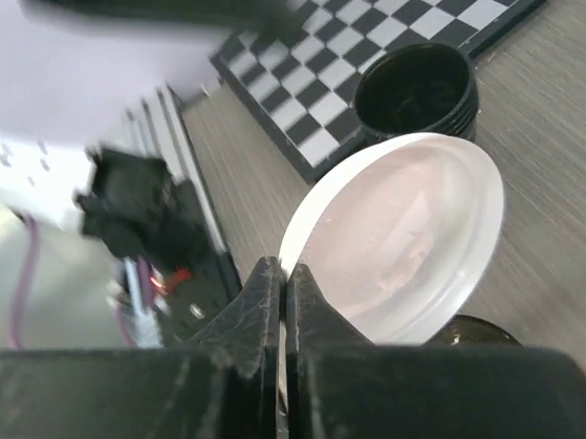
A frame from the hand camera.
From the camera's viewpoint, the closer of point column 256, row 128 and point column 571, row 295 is point column 571, row 295.
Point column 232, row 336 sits 8.6 cm from the camera.
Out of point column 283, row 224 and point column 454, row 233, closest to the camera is point column 454, row 233.
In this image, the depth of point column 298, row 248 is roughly 12.9 cm.
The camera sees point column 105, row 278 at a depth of 56.1 cm.
